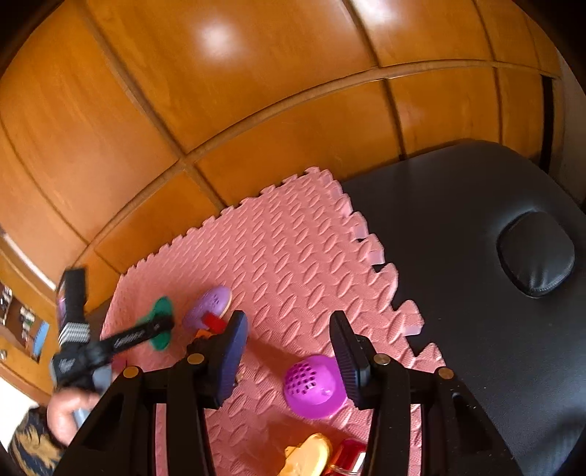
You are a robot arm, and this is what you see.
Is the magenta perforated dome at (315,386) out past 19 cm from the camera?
Nope

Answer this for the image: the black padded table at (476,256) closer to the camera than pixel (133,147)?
Yep

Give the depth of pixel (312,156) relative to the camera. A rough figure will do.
About 39 cm

